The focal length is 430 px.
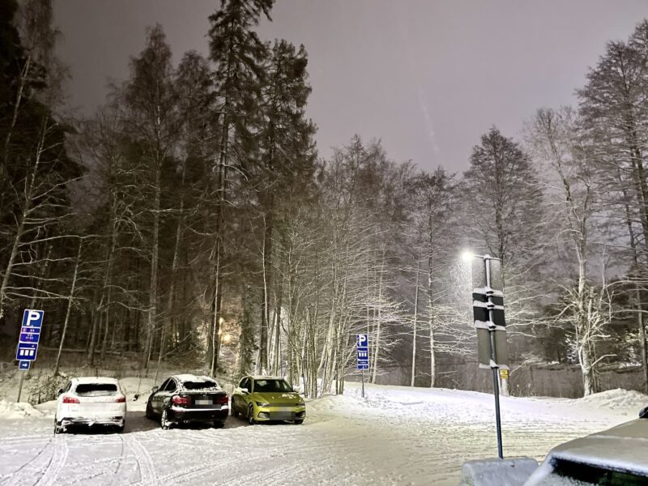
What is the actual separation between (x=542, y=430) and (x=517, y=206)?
15.4 metres

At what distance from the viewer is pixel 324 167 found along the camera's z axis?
75.6 feet

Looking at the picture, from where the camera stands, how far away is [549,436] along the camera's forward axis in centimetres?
1234

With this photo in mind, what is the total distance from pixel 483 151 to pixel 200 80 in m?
17.5

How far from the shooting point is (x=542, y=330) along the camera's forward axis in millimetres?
28672

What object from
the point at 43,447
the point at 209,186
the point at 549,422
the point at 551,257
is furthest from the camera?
the point at 551,257

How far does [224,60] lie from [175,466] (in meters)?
19.6

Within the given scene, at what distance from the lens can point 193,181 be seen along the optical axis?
23125mm

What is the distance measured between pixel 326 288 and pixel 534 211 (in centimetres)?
1313

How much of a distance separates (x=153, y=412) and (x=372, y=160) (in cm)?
1795

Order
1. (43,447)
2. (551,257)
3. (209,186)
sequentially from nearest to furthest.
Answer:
1. (43,447)
2. (209,186)
3. (551,257)

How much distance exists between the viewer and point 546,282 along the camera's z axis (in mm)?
25250

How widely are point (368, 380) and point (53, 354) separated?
921 inches

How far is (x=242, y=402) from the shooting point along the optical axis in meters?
14.5

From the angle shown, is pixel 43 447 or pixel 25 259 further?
pixel 25 259

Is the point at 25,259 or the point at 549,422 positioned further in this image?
the point at 25,259

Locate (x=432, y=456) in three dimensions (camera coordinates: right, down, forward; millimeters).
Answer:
(2276, 4460, 9008)

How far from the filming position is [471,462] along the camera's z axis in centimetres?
378

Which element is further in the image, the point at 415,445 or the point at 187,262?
the point at 187,262

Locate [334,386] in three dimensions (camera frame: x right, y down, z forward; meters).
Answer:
(0.67, 9.46, 28.36)

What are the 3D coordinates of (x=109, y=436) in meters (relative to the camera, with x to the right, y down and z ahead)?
(-5.39, 4.86, 10.84)

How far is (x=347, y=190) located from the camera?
2216 cm

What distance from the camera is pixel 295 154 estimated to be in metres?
25.3
